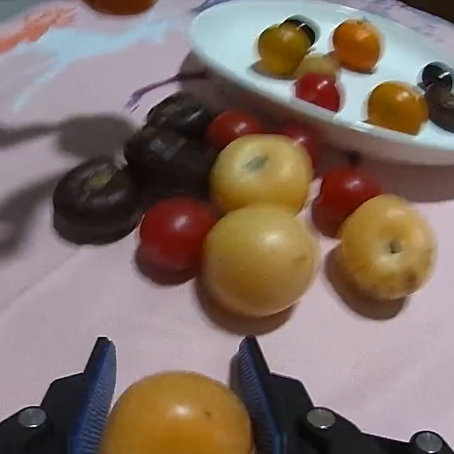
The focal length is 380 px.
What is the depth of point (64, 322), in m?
0.138
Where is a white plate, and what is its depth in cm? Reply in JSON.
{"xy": [224, 34], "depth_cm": 27.0}
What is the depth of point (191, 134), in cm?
18.7
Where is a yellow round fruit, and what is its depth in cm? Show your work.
Location: (258, 254)
Opposite edges: (203, 254), (317, 266)
Apparent span = √((317 − 203)² + (266 − 254)²) = 115 px
Real span ≈ 3.9 cm
Depth = focal length × real span / apparent span = 380 × 3.9 / 115 = 12.9 cm
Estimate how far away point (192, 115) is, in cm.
18.8
